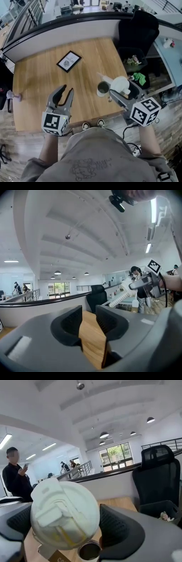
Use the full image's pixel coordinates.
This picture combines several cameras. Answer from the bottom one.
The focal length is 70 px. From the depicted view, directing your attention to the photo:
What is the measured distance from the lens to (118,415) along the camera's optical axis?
15.116ft

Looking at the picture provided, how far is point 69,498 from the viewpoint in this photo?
0.302 ft

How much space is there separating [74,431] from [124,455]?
5188 mm

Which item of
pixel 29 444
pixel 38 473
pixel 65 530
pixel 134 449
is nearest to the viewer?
pixel 65 530

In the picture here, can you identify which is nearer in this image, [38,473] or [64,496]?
[64,496]

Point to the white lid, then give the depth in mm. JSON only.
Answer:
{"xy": [64, 511], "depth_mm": 78}

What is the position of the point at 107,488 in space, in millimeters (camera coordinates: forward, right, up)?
(810, 176, -181)

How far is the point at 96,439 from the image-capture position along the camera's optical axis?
22.478 ft

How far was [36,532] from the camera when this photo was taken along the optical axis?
6.4 cm

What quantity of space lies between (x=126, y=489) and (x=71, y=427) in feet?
13.726

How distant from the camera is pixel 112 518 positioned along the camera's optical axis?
0.088 meters

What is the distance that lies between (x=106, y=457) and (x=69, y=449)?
3.556m

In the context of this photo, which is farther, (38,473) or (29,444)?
(38,473)

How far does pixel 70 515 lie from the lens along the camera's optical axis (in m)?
0.080

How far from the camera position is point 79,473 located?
3.537 metres

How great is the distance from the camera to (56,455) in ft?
16.985

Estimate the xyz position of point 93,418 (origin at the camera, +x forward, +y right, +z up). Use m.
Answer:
(4.156, 0.360, 3.200)

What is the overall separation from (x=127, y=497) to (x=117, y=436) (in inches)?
278.00
